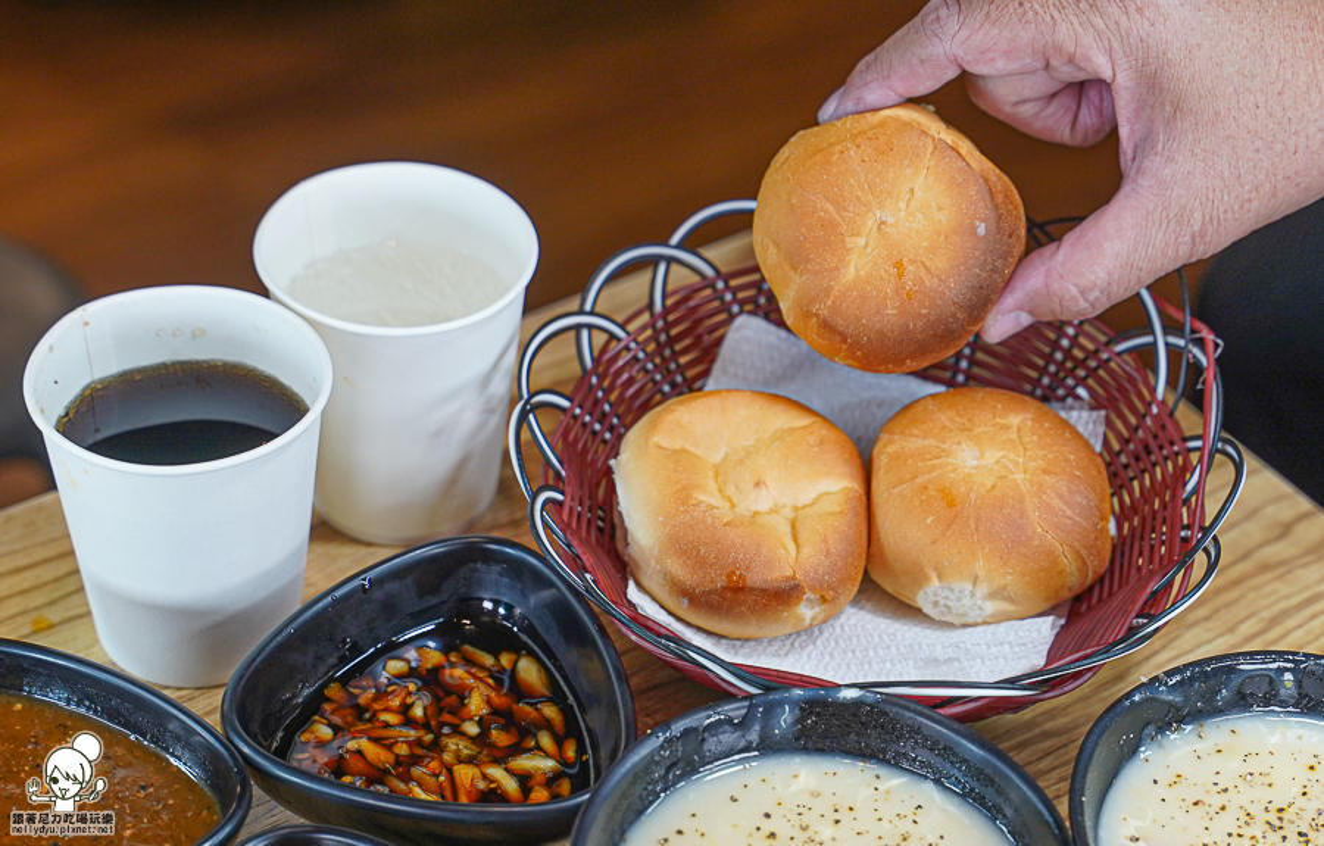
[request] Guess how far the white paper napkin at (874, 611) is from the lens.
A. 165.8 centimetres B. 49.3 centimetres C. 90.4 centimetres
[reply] B
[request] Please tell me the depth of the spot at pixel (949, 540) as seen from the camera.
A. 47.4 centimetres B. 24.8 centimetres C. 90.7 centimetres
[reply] A
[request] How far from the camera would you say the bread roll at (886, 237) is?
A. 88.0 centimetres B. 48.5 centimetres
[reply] B
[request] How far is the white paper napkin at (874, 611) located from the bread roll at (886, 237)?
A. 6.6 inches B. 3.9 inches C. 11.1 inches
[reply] B
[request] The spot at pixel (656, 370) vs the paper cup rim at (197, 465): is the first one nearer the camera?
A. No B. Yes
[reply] A
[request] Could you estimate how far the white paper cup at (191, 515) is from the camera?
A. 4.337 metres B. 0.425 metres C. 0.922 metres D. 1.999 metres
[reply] B
